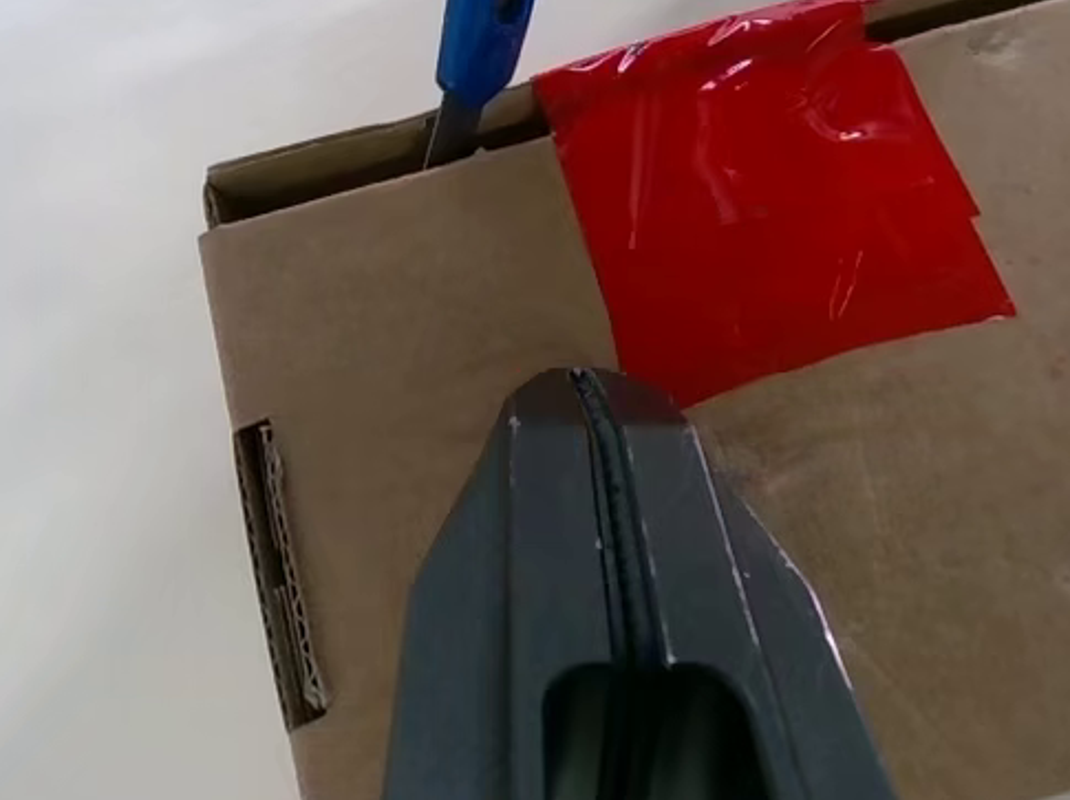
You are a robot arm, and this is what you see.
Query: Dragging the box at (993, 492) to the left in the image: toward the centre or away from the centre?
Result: toward the centre
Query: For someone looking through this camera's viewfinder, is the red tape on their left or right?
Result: right
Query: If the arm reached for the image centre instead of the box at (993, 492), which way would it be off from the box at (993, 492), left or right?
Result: left
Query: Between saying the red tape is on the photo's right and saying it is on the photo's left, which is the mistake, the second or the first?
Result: the second
